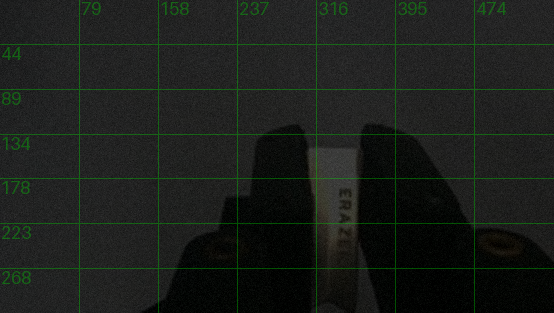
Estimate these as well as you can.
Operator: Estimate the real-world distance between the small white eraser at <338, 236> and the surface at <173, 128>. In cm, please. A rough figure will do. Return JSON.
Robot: {"value_cm": 11}
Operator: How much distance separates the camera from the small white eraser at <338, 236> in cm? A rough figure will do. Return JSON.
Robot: {"value_cm": 9}
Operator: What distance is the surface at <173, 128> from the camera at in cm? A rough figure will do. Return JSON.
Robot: {"value_cm": 19}
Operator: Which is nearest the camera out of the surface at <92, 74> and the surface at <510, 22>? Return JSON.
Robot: {"value": "surface at <510, 22>"}
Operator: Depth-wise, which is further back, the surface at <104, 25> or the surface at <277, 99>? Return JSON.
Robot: {"value": "surface at <104, 25>"}
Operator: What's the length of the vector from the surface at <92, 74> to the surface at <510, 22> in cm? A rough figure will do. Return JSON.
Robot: {"value_cm": 16}
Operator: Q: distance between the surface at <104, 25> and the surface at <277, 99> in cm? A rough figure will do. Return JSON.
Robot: {"value_cm": 8}
